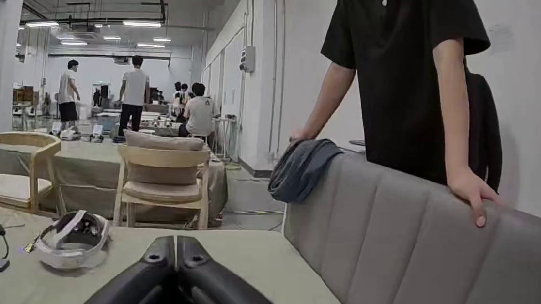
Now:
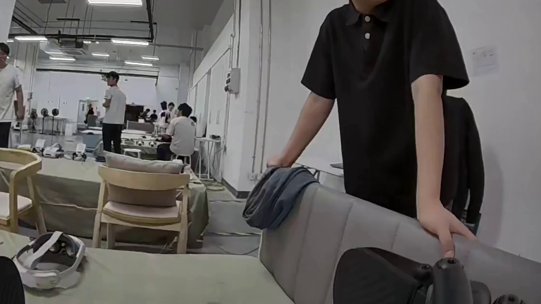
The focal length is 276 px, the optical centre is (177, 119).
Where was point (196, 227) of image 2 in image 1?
[215, 206]
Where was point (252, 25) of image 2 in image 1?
[266, 3]
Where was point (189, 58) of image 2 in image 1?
[202, 39]
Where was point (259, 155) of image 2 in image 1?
[275, 133]
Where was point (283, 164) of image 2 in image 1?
[307, 136]
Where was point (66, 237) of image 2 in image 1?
[90, 216]
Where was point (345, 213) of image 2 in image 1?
[374, 182]
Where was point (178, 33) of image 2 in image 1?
[190, 14]
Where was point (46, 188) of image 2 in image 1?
[65, 170]
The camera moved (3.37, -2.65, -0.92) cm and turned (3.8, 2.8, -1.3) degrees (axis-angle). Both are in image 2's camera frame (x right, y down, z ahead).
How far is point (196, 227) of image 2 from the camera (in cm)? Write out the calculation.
Match in image 1: (215, 206)
Lens distortion: too large to triangulate
Depth by eye ~ 198.4 cm
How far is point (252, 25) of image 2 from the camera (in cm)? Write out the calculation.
Match in image 1: (266, 3)
Lens distortion: too large to triangulate
Depth by eye ~ 374.4 cm
